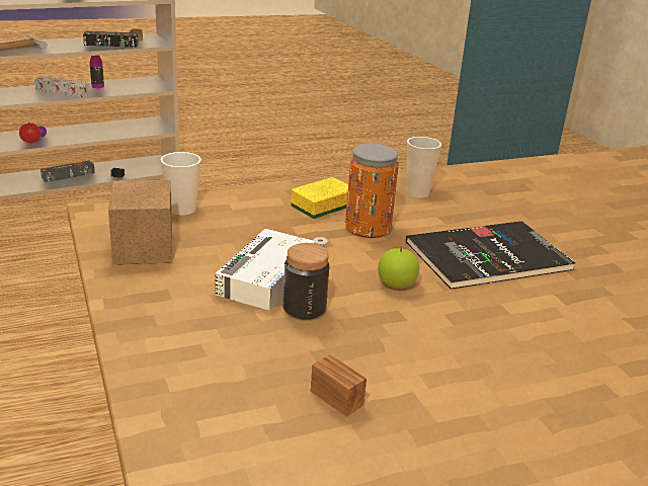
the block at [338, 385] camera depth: 3 feet.
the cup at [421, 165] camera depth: 5 feet.
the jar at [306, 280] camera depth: 3 feet.
